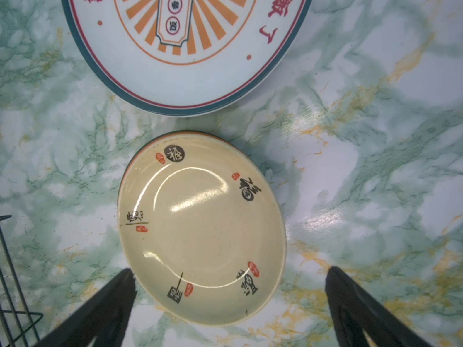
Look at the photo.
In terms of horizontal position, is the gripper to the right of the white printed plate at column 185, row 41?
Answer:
yes
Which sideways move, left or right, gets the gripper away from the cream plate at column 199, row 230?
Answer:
right
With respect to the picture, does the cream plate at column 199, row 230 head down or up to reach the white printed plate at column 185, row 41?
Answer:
up
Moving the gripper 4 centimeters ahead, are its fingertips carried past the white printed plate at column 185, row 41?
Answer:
no
